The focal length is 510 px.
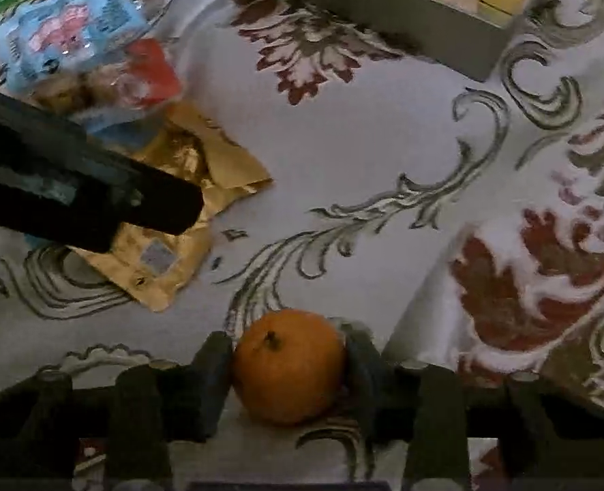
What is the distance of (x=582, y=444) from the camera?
0.211 ft

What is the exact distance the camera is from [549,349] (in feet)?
0.50

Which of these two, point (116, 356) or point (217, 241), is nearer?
point (116, 356)

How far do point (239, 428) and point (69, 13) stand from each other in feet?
0.78

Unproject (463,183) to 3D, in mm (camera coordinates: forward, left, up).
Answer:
(228, -75, 28)

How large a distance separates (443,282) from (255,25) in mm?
179

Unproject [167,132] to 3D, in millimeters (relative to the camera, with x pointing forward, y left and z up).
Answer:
(240, 66, 55)

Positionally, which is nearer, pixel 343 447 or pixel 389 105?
pixel 343 447

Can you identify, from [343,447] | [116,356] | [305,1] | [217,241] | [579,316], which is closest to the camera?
[343,447]

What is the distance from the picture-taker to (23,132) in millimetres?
84

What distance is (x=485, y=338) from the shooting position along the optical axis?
0.15 metres

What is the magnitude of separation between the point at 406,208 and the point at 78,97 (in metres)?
0.17

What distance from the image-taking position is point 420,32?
23.6 centimetres

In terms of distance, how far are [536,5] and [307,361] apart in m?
0.27

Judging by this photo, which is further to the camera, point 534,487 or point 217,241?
point 217,241

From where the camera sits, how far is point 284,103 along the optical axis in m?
0.24

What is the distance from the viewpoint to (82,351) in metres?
0.17

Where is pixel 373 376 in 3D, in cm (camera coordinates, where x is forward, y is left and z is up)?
(10.8, -1.6, -2.8)

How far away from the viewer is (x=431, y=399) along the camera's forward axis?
0.282 feet

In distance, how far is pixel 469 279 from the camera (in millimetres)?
157

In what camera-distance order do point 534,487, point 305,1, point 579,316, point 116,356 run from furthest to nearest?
1. point 305,1
2. point 116,356
3. point 579,316
4. point 534,487

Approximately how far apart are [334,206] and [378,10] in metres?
0.10
